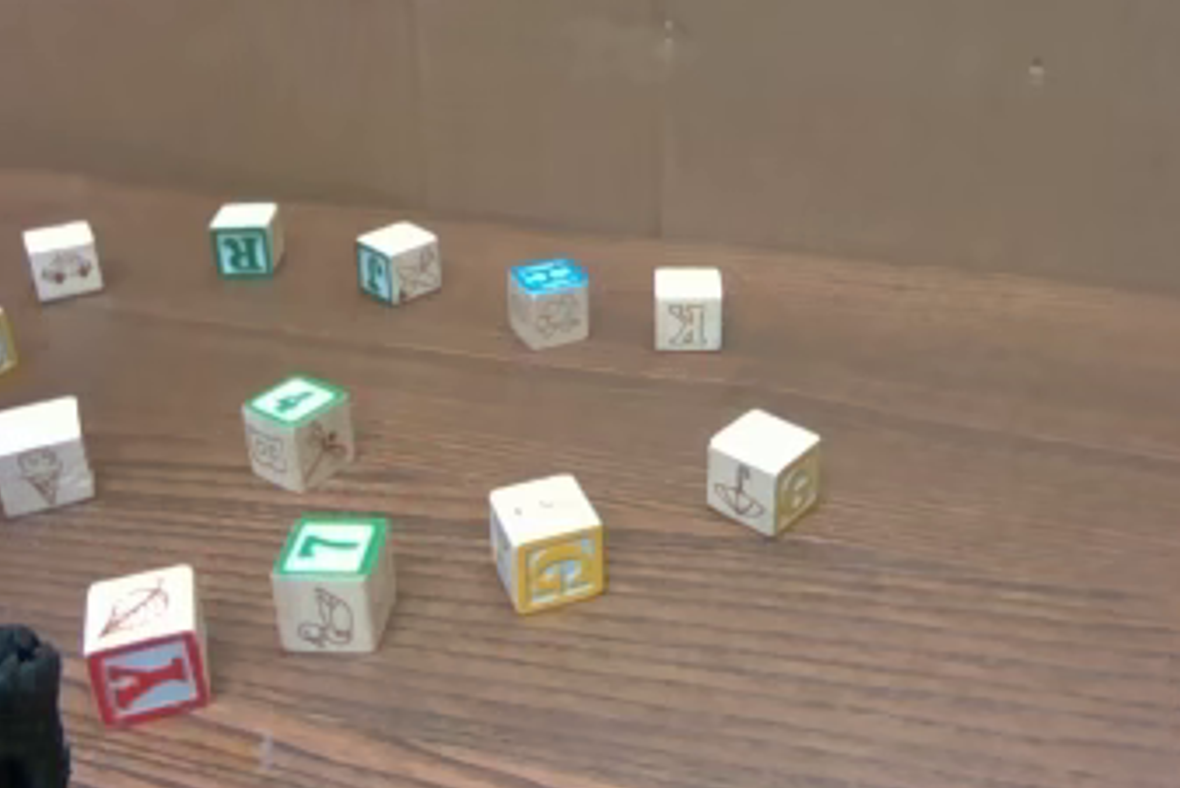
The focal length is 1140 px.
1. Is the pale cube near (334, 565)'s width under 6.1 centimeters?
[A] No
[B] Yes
B
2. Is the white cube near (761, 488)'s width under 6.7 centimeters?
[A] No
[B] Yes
B
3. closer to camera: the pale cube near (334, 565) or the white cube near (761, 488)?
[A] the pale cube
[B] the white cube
A
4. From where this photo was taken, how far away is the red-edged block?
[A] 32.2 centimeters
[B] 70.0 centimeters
A
